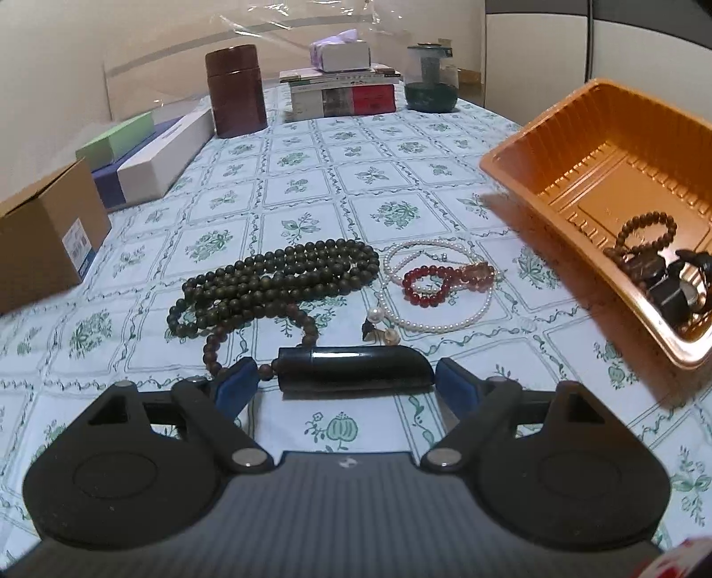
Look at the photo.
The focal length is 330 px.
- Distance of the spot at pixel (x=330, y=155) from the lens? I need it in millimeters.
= 430
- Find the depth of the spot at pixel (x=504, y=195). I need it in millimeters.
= 311
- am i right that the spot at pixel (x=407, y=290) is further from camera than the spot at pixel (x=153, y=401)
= yes
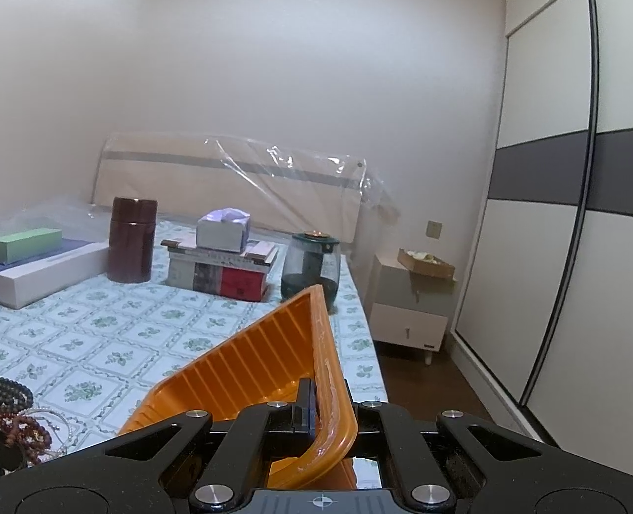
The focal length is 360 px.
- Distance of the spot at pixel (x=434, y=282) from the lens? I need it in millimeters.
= 1718
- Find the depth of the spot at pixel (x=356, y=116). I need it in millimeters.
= 1905
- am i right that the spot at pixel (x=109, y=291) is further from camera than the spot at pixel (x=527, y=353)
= no
